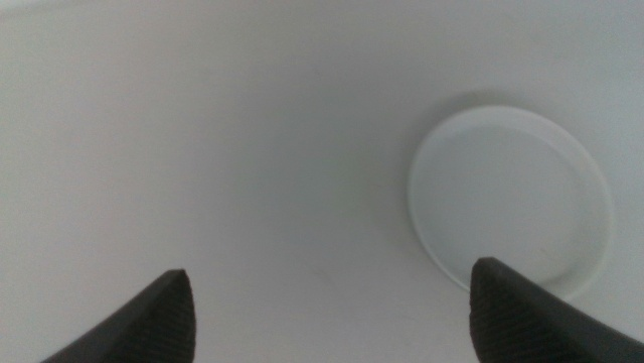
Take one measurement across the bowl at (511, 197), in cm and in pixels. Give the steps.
Actual span ≈ 21.2 cm
Edge pixels: (407, 191), (612, 208)
Apparent span = sqrt((612 - 407)^2 + (208 - 191)^2) = 206 px
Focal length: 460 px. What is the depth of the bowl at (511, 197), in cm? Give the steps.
Distance from the camera = focal length * actual span / apparent span = 460 * 21.2 / 206 = 47.3 cm
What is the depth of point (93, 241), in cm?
40.9
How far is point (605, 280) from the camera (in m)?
0.433
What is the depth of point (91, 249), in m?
0.406
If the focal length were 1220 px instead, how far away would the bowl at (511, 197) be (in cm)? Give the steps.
Distance from the camera = focal length * actual span / apparent span = 1220 * 21.2 / 206 = 125.6 cm
